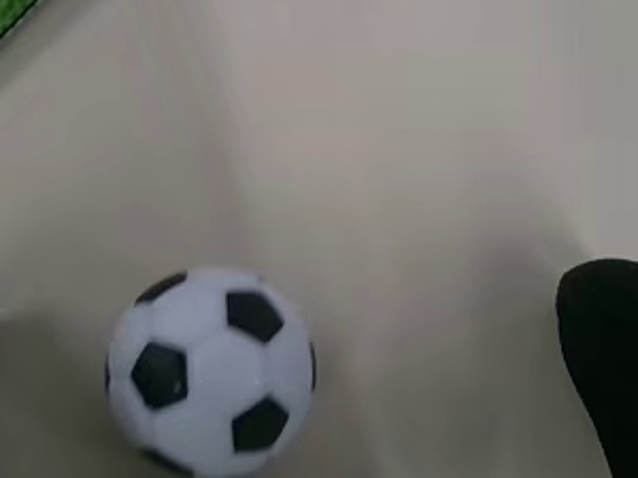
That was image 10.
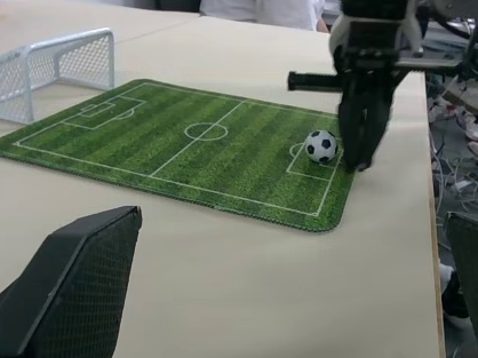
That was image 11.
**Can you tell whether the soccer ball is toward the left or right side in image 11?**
Right

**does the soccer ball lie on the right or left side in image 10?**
Left

